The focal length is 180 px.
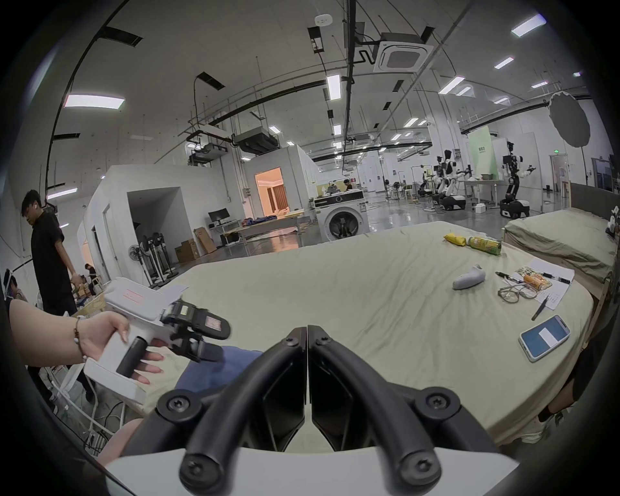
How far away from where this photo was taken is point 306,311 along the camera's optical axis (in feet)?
1.683

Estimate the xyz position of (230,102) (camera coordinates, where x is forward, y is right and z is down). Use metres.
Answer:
(4.884, -2.919, -5.348)

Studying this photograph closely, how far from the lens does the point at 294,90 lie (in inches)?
138.10

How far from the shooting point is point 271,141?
5852mm

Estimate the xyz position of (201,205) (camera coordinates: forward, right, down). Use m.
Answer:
(5.392, -3.688, -1.443)

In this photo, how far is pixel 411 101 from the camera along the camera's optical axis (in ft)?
17.377

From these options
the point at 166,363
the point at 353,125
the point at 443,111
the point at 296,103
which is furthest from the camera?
the point at 353,125

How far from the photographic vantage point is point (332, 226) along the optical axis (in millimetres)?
2239

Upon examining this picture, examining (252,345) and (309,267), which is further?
(309,267)

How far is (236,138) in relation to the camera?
5.051m

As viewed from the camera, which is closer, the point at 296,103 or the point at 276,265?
the point at 276,265

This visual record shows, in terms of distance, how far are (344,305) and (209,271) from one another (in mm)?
1024

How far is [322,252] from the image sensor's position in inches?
39.74

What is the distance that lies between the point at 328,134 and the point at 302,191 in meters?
3.539

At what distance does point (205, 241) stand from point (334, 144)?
694.2 centimetres

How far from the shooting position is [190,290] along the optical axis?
83.8 centimetres

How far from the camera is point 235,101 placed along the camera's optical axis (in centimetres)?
477.3

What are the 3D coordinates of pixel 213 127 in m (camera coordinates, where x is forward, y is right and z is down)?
(3.730, -2.546, -3.193)

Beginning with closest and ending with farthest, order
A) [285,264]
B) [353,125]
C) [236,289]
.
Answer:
[236,289] < [285,264] < [353,125]

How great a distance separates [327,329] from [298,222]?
1792mm

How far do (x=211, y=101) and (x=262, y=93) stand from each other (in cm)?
186.7

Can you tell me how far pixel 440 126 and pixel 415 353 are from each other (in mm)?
7838

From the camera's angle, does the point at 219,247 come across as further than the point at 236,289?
Yes
